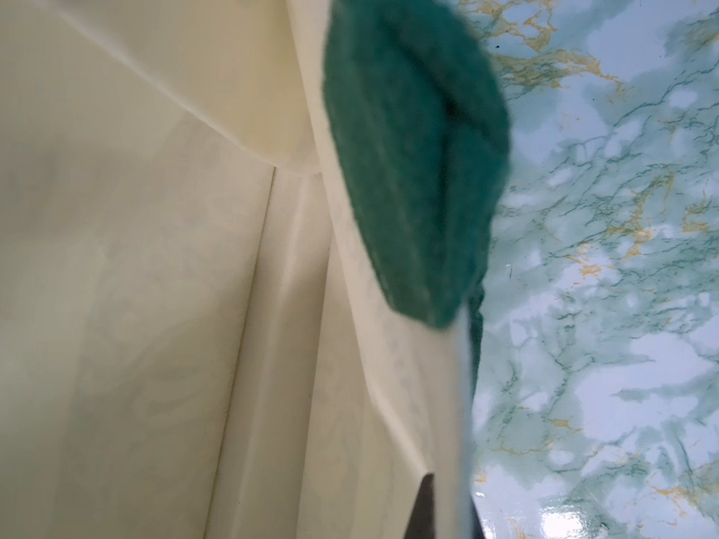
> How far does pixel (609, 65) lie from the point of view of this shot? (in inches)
Approximately 8.8 inches.
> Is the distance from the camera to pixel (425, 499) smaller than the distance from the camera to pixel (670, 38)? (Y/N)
Y
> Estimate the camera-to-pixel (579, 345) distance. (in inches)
Approximately 8.6 inches.
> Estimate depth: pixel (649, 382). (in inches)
8.2 inches or so.
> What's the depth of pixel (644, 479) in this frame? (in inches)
About 8.1 inches.
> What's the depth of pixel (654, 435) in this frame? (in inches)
I'd say 8.1 inches.
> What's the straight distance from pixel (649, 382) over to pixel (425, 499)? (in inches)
Around 8.5 inches, point to point.
